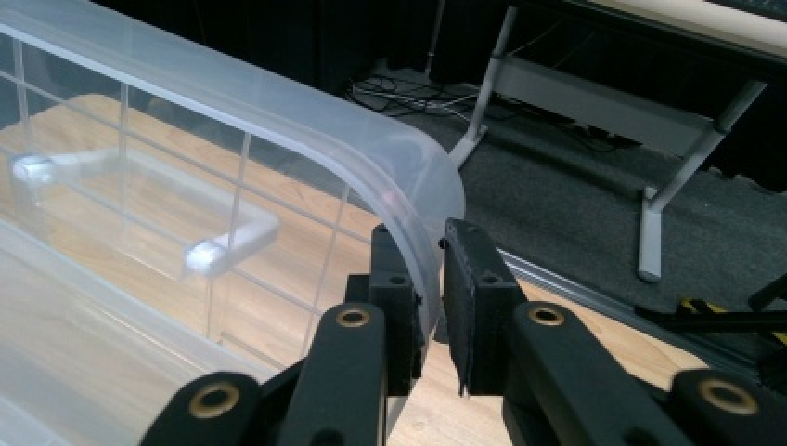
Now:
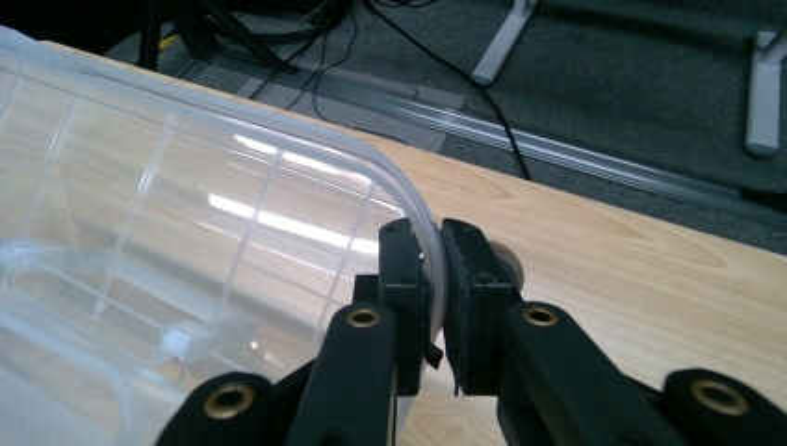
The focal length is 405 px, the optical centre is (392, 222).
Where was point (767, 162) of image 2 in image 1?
[653, 287]
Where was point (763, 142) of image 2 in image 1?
[650, 271]
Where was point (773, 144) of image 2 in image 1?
[657, 273]
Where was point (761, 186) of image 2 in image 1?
[650, 306]
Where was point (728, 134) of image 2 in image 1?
[626, 261]
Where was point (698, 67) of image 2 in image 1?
[605, 205]
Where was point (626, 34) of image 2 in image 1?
[552, 170]
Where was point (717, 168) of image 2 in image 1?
[618, 287]
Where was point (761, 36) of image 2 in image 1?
[648, 190]
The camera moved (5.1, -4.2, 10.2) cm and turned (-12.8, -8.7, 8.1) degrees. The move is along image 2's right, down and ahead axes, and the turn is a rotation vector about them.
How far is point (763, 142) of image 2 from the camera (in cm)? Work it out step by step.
Same point in image 1: (650, 271)
Lens distortion: small
Without the rotation = (650, 271) rotated by (12.8, 8.7, -8.1) degrees = (748, 134)
Disparity in x = 748 - 763 = -15 px
Pixels from centre = 748 - 392 = 356 px
Depth = (focal length · move right - pixels from centre · move ahead) / disparity = (405 · 5.1 - 356 · 10.2) / (-15) = (2065.5 - 3631.2) / (-15) = -1565.7 / (-15) = 104.4 cm
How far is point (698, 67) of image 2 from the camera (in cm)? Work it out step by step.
Same point in image 1: (605, 205)
Lens distortion: small
Without the rotation = (605, 205) rotated by (12.8, 8.7, -8.1) degrees = (691, 65)
Disparity in x = 691 - 698 = -7 px, too small to triangulate
Depth ≈ 125.0 cm
